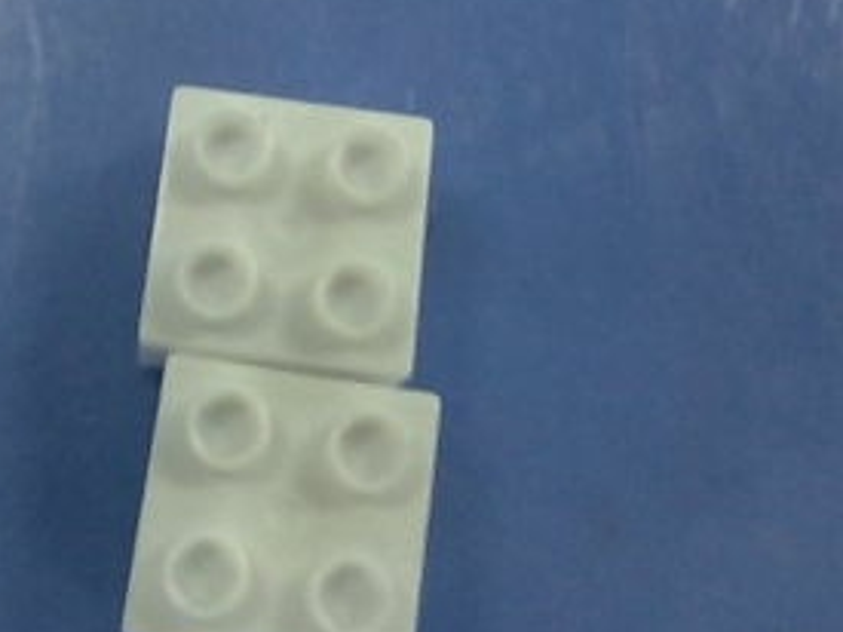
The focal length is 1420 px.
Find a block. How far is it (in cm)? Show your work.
Position in the image: (280, 544)
Edges: (145, 496), (424, 540)
Size in the image = √((424 − 145)² + (540 − 496)²) = 282 px
Actual size ≈ 3.1 cm
Distance from the camera = focal length × actual size / size in the image = 1420 × 3.1 / 282 = 15.6 cm
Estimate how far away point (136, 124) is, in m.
0.189
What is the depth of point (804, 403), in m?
0.184
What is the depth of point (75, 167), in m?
0.187
